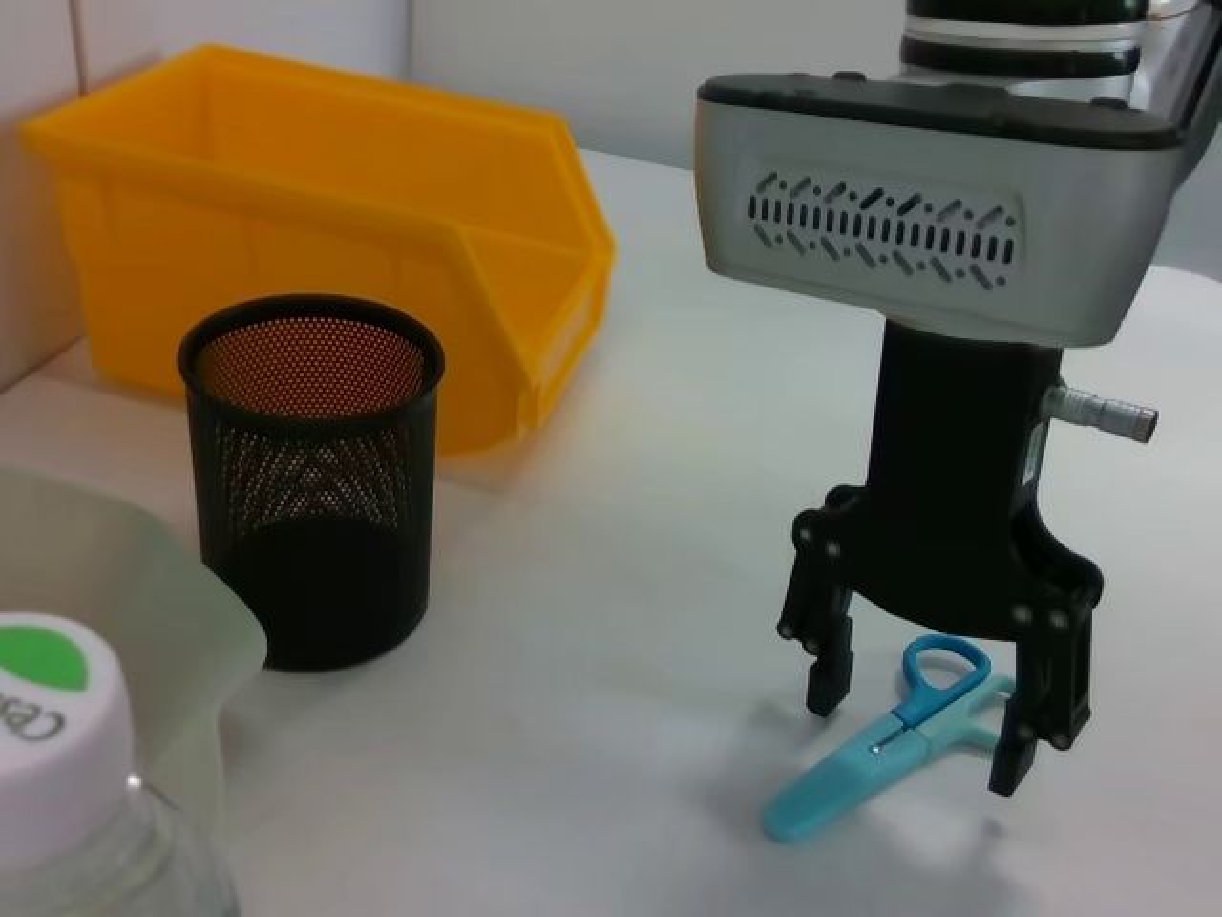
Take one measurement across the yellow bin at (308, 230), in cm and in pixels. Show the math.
Physical size ~ 24.4 cm
Edges: (56, 197), (605, 308)
Size in pixels = sqrt((605 - 56)**2 + (308 - 197)**2) = 560 px
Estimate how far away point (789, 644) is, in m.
0.440
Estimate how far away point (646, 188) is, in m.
0.807
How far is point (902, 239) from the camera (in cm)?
26.3
